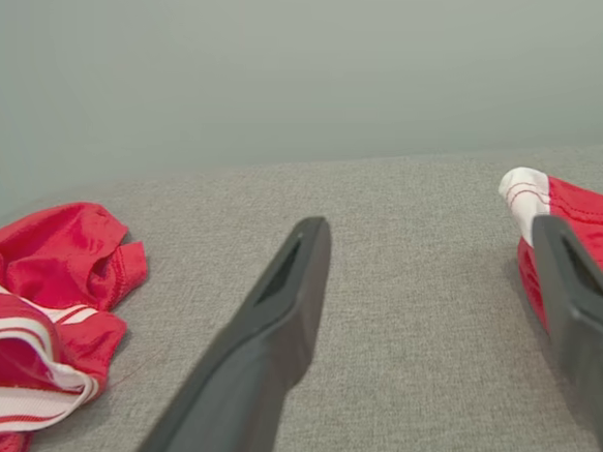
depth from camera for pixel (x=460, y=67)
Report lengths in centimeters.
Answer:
Its depth is about 61.6 centimeters.
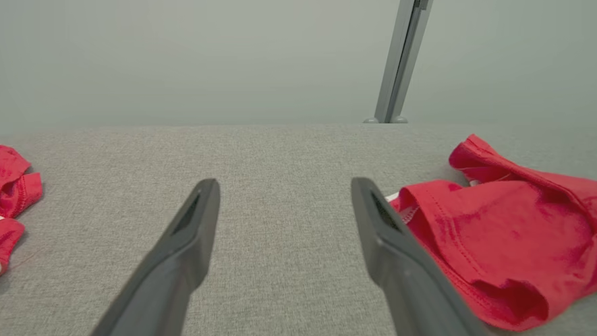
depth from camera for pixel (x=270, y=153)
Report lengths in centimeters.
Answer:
Its depth is about 34.4 centimeters.
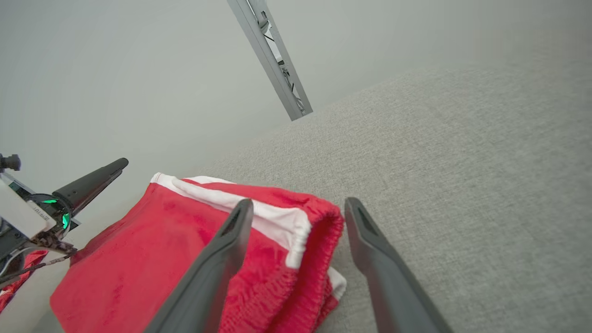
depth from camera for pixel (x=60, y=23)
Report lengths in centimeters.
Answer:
Its depth is about 48.8 centimeters.
